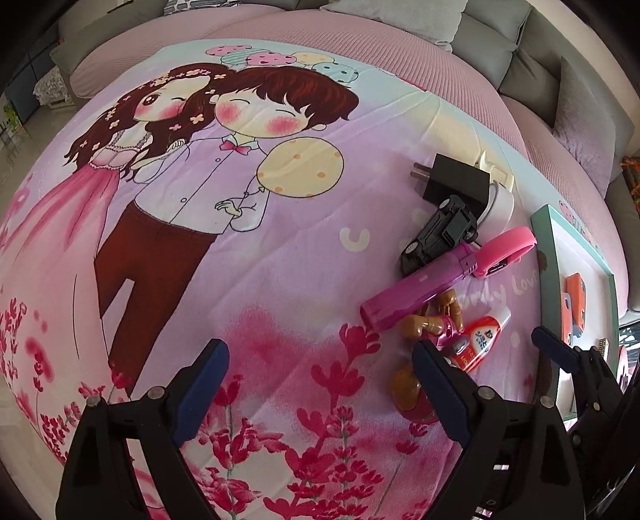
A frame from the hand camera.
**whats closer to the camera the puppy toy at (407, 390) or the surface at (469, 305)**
puppy toy at (407, 390)

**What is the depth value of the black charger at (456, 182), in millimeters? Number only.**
157

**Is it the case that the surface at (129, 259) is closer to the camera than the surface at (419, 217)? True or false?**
True

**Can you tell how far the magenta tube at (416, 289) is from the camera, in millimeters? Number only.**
130

